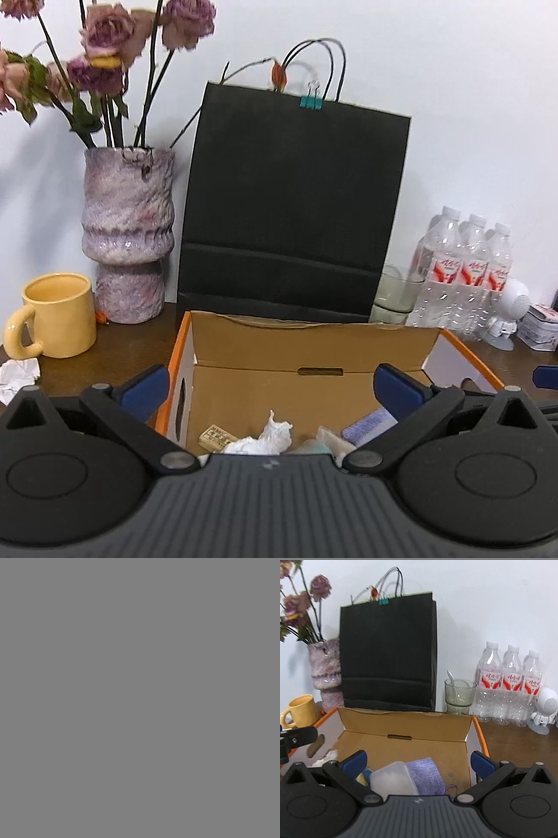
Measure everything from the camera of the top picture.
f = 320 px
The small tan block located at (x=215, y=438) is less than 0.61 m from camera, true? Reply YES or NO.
YES
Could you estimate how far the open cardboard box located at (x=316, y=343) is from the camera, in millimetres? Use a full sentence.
The open cardboard box located at (x=316, y=343) is at a depth of 368 mm.
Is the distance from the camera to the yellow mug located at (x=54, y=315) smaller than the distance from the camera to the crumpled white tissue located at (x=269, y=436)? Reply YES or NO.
NO
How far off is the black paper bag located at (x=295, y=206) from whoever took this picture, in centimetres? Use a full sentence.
The black paper bag located at (x=295, y=206) has a depth from the camera of 37.2 cm.
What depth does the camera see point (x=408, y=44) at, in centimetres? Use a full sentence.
Point (x=408, y=44) sits 38.8 cm from the camera.
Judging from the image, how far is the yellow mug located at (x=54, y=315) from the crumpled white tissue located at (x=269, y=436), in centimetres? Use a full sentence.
distance from the yellow mug located at (x=54, y=315) to the crumpled white tissue located at (x=269, y=436) is roughly 26.6 cm
